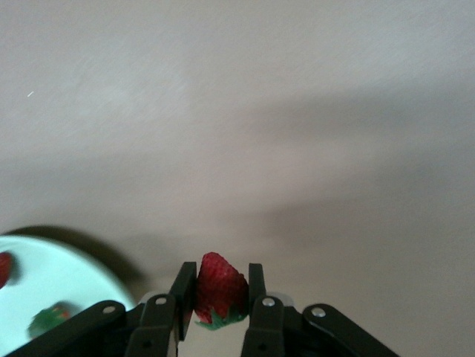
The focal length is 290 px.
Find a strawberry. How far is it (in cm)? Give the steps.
Pixel: (218, 292)
Edges: (221, 256), (221, 327)
Size in pixels = 327 − 256 = 71 px
Physical size ≈ 3.4 cm
Distance = focal length × physical size / size in pixels = 290 × 3.4 / 71 = 13.9 cm
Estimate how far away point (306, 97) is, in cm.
21.5
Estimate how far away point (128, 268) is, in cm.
25.9
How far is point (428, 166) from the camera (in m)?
0.225
